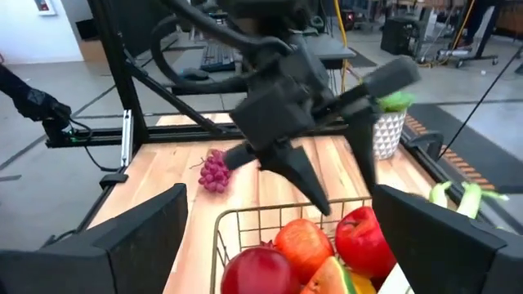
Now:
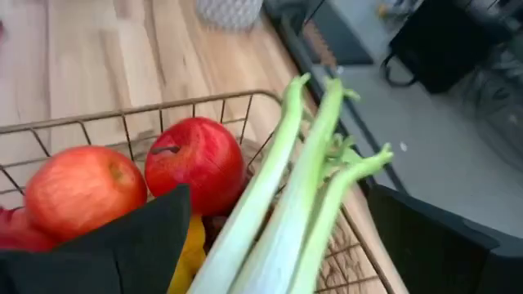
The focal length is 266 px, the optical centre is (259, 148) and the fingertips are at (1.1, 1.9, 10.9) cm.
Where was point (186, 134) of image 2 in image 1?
[362, 214]
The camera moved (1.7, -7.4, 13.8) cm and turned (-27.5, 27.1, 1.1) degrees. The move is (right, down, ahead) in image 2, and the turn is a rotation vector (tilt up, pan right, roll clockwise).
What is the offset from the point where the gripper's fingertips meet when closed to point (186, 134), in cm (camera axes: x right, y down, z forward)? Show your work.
Match in image 1: (362, 214)
Lens distortion: small
Without the rotation = (362, 214) rotated by (27.5, -27.1, -1.1) degrees = (229, 81)
Parallax in y = 81 - 134 = -53 px
Pixels from centre = 81 - 148 = -67 px
Depth = (focal length * move down - pixels from centre * move ahead) / parallax = (266 * (-7.4) - (-67) * 13.8) / (-53) = (-1968.4 - (-924.6)) / (-53) = -1043.8 / (-53) = 19.7 cm
Right of the camera = (x - centre x) * depth / focal length = (186 - 259) * 19.7 / 266 = -5.4 cm
Down from the camera = (y - centre y) * depth / focal length = (134 - 148) * 19.7 / 266 = -1.0 cm
From the fingertips = (right, down, depth) - fingertips = (-5.4, -1.0, 19.7) - (1.1, 1.9, 10.9) = (-6.5, -2.9, 8.8) cm
Between the fingers? no
